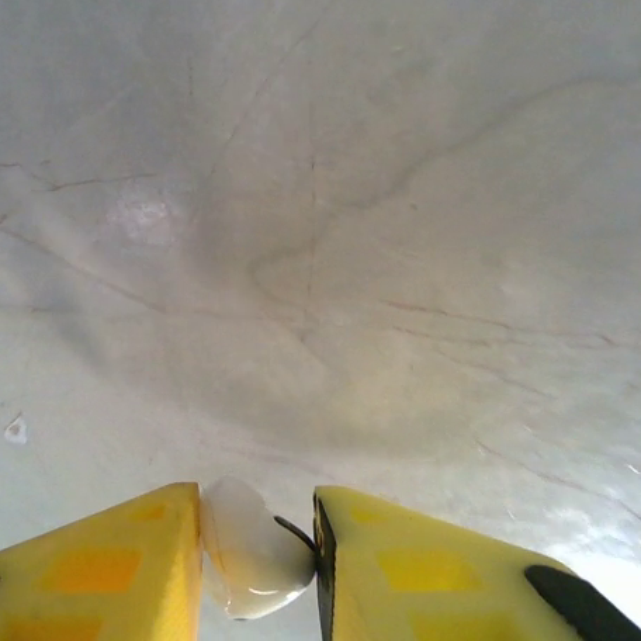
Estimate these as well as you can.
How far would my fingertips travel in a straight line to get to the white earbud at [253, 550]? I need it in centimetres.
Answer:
Approximately 0.8 centimetres.
